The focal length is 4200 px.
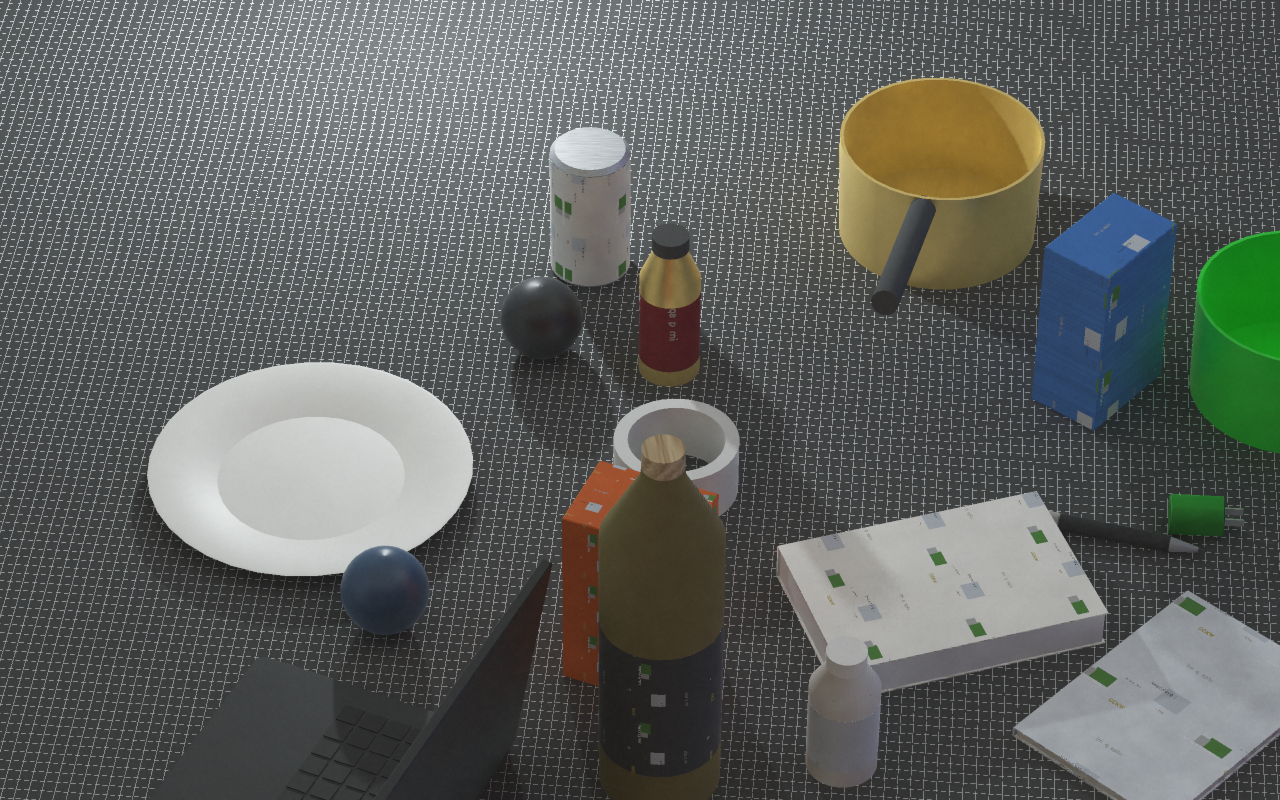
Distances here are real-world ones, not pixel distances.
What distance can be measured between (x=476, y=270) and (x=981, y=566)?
559mm

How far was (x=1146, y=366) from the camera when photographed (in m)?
3.37

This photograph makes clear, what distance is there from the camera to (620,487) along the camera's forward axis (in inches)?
120.09

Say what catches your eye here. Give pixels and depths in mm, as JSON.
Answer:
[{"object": "marker", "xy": [1122, 534], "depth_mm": 3233}, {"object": "ball", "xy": [541, 317], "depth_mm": 3362}]

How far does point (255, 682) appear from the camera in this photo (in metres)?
3.10

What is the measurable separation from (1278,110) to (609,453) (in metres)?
0.74

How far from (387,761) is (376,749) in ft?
0.05

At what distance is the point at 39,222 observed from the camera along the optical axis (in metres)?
3.54

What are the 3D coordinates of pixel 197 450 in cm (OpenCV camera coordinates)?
(-34.8, 4.0, 330.4)

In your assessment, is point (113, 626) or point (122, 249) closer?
point (113, 626)

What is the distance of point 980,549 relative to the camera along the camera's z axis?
3.19 m

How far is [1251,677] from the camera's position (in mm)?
3117

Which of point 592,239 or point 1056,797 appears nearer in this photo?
point 1056,797

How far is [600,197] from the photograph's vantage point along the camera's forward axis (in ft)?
11.20

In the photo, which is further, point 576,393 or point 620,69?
point 620,69

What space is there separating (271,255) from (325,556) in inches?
15.40

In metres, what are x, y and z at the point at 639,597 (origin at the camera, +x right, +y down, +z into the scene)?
(0.000, 0.135, 2.882)

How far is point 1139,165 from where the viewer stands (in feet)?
11.85
